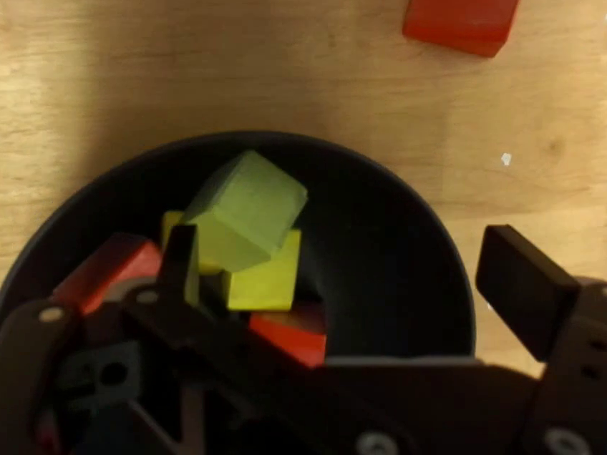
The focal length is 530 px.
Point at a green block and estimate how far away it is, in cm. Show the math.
Pixel: (249, 202)
Endpoints: (212, 260), (276, 166)
Size in the image = √((276 − 212)² + (260 − 166)²) = 114 px
True size ≈ 4.2 cm
Distance from the camera = focal length × true size ÷ size in the image = 530 × 4.2 ÷ 114 = 19.5 cm
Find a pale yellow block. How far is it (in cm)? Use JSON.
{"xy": [210, 270], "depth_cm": 21.4}
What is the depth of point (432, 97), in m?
0.239
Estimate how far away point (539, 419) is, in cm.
7.2
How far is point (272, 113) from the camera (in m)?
0.226
